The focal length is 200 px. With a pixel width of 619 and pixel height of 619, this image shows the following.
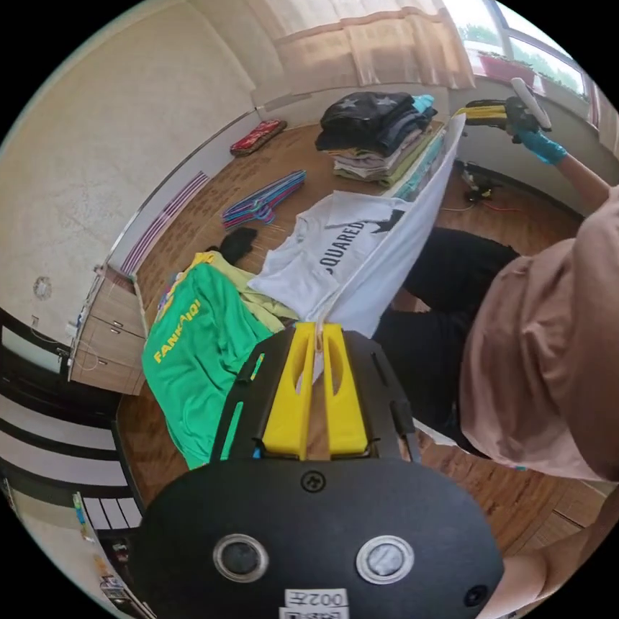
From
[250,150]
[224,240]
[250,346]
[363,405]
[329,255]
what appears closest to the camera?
[363,405]

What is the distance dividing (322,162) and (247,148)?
4.128 ft

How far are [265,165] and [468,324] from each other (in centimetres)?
167.5

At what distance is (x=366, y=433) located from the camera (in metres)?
0.061

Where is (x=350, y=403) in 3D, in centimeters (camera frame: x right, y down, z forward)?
(1.5, 3.6, 7.2)

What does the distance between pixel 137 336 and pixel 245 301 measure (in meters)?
1.824

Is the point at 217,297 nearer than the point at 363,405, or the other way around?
the point at 363,405

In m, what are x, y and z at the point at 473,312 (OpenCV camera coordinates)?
(0.321, 0.002, 0.318)

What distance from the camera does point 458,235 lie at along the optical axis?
0.397 m

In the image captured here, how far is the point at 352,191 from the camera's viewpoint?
77.6cm

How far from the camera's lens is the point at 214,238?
1087 mm

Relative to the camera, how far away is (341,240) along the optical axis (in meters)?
0.638

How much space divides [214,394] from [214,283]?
388 mm

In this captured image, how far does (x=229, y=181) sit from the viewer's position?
1.521 m

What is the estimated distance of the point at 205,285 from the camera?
72.2 centimetres

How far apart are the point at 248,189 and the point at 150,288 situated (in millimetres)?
1026

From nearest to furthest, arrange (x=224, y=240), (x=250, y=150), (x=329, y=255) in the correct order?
(x=329, y=255) → (x=224, y=240) → (x=250, y=150)

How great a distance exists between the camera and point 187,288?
0.778 m

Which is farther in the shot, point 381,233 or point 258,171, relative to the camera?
point 258,171

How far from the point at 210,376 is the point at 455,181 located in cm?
211.3

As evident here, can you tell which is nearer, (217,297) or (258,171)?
(217,297)

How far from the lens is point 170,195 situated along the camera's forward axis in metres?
1.672

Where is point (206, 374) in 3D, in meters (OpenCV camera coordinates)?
(-0.307, 0.189, 0.544)
